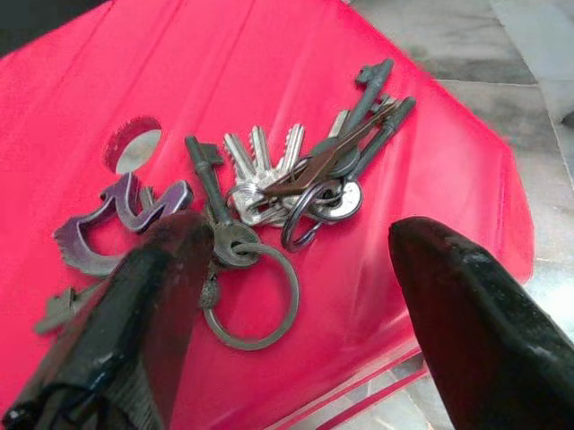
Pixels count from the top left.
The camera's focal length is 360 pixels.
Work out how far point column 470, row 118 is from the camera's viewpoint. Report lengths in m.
about 0.136 m
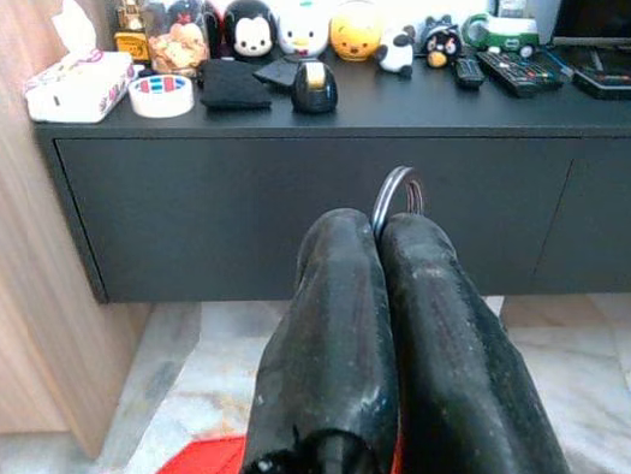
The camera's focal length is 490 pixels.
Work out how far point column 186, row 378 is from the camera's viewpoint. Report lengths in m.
about 1.028 m
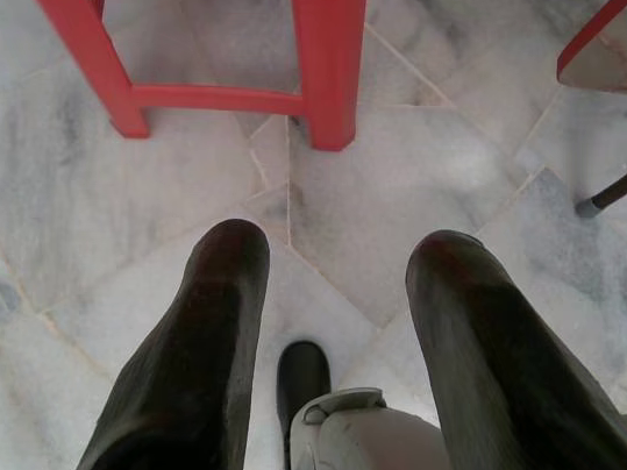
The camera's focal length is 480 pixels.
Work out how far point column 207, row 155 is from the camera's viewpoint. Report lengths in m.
about 0.662 m
